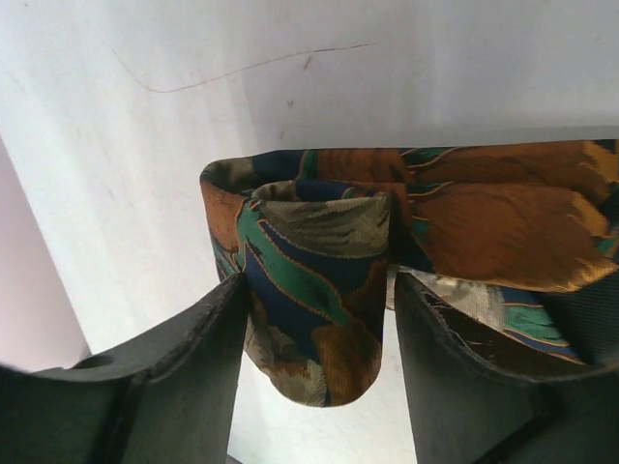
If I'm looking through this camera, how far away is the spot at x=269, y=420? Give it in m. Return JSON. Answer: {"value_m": 0.30}
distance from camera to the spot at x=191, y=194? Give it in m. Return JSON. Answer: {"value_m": 0.25}
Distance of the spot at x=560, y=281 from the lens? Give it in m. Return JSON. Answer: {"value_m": 0.12}
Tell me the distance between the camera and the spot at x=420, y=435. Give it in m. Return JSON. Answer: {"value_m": 0.11}
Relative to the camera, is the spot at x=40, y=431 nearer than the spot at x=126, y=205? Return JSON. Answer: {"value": true}
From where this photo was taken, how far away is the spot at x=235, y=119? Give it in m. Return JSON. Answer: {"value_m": 0.20}
